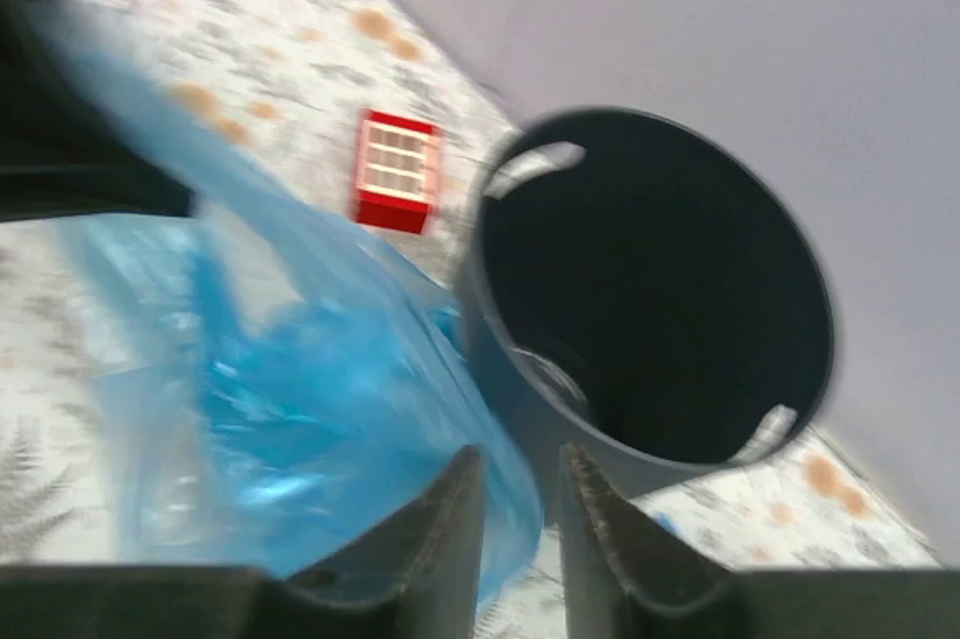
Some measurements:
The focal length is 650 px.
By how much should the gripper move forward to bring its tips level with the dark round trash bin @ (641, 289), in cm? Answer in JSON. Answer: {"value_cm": 24.2}
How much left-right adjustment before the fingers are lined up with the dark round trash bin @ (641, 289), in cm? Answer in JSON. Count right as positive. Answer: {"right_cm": 7.7}
